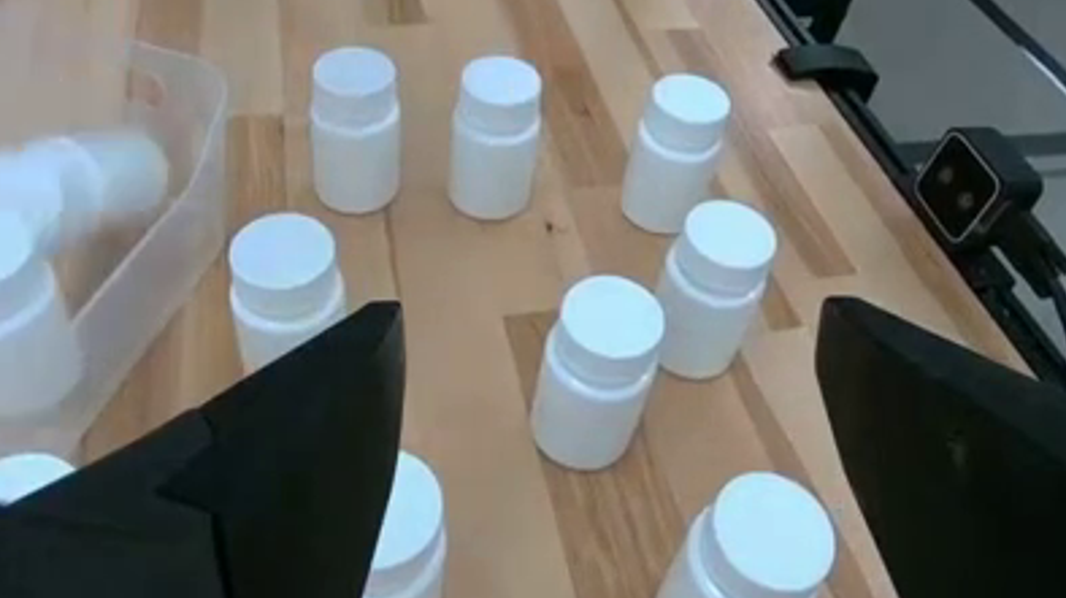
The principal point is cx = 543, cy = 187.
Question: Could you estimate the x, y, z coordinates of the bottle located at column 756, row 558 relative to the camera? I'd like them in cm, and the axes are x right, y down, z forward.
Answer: (5.9, 10.3, 24.1)

